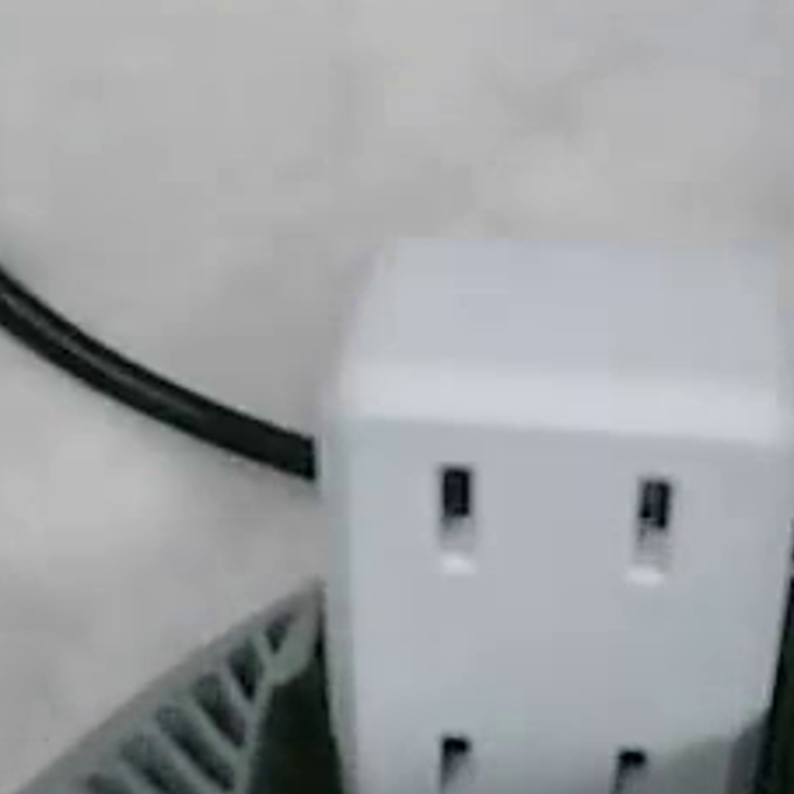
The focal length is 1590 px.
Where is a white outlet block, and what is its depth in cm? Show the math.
Location: (564, 522)
Edges: (327, 591), (781, 591)
Apparent span = 781 − 327 = 454 px
Real span ≈ 2.9 cm
Depth = focal length × real span / apparent span = 1590 × 2.9 / 454 = 10.2 cm
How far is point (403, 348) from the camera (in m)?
0.098
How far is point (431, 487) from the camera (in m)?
0.097
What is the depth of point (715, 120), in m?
0.110
